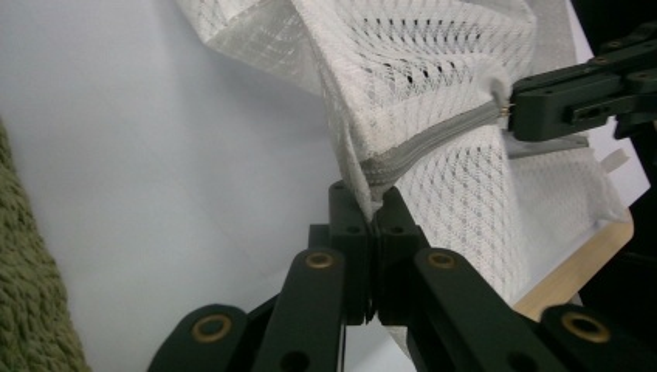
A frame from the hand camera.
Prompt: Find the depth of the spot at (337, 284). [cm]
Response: 6.4 cm

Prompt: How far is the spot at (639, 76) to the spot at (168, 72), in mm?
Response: 215 mm

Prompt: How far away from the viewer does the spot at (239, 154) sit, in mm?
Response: 173 mm

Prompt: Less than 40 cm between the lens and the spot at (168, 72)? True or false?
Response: true

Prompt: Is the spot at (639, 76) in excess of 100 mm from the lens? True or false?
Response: true

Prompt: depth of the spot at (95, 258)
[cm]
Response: 13.6 cm

